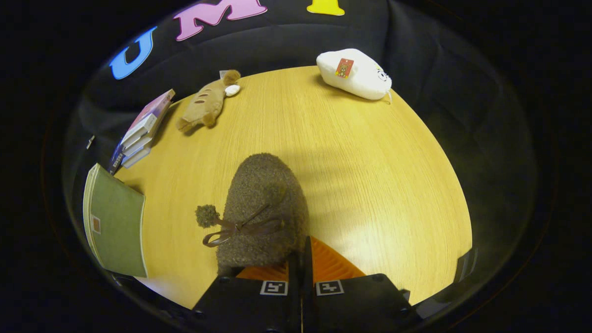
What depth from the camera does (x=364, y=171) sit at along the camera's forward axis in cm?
23.3

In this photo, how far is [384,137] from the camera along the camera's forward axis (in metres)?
0.264

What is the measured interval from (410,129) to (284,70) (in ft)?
1.598

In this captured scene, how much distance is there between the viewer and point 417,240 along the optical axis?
15.7cm

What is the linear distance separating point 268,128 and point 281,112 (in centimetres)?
5.7

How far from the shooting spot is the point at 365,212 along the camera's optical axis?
197 millimetres

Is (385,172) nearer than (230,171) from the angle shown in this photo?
Yes

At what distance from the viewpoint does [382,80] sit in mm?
276

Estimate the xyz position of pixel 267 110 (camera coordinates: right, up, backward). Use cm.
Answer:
(-6.8, 15.1, -35.4)

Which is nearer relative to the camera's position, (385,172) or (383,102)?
(385,172)

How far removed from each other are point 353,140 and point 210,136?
1.011 ft

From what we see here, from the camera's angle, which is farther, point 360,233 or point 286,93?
point 286,93

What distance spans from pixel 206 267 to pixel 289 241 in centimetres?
18.8

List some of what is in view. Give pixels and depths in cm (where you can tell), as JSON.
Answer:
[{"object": "thin ribbon bow", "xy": [239, 229], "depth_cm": 11.2}, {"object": "plump white plush", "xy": [353, 74], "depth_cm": 27.4}, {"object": "flat green book", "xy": [115, 223]}, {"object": "fuzzy brown shoe", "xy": [263, 208], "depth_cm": 12.6}, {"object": "pale wood-grain tabletop", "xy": [357, 154], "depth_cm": 25.2}, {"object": "soft tan plush animal", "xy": [204, 105], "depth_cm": 32.6}]

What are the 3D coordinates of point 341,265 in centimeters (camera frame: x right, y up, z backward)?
(3.0, -7.5, -8.6)

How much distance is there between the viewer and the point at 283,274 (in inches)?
3.15

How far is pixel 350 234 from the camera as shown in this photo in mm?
184

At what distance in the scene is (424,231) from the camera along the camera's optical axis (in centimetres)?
16.2
